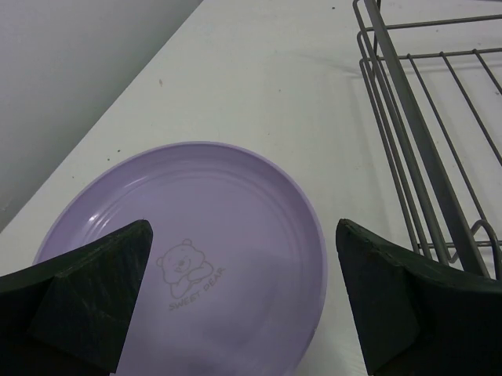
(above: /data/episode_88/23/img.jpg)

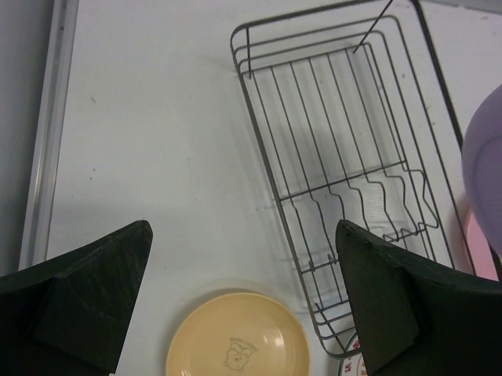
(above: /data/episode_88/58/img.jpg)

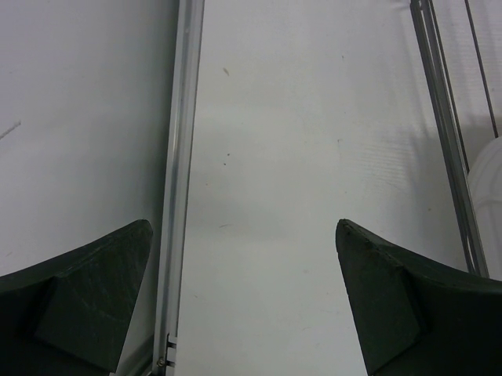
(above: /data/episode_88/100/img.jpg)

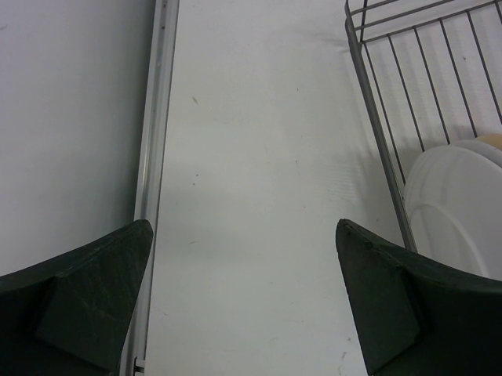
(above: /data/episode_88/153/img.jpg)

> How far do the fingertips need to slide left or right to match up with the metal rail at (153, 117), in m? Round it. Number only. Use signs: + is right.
-0.14
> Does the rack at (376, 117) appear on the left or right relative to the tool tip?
right
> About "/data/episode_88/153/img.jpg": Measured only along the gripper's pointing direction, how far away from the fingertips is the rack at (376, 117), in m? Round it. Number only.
0.23
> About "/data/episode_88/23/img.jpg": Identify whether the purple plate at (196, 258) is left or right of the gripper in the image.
left
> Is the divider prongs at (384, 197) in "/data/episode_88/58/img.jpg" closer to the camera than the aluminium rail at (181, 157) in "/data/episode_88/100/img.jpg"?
no
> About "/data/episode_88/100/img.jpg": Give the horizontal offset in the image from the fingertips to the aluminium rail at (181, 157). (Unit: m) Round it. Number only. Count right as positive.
-0.09
